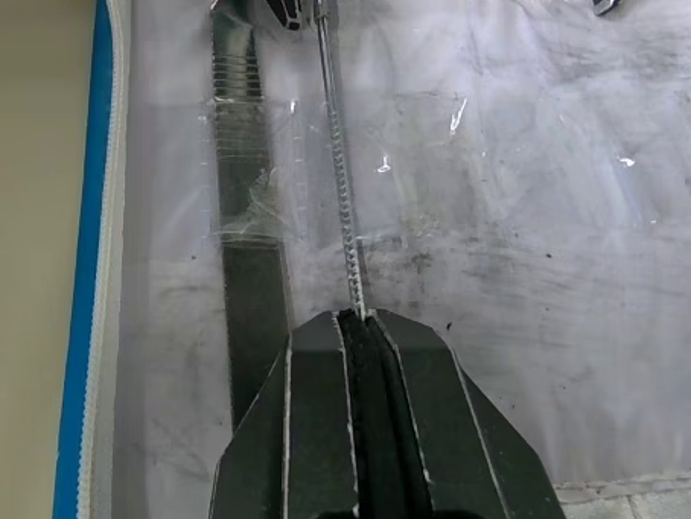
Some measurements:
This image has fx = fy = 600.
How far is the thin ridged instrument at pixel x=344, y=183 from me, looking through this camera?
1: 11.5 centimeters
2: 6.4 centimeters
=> 1
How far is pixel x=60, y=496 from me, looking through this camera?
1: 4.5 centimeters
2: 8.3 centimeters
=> 2
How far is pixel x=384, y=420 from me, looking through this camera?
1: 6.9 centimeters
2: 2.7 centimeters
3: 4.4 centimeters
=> 1
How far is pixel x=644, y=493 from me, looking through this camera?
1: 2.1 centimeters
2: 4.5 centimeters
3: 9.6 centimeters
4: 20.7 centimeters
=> 3
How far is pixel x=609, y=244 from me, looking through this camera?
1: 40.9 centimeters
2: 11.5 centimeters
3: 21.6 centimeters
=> 2
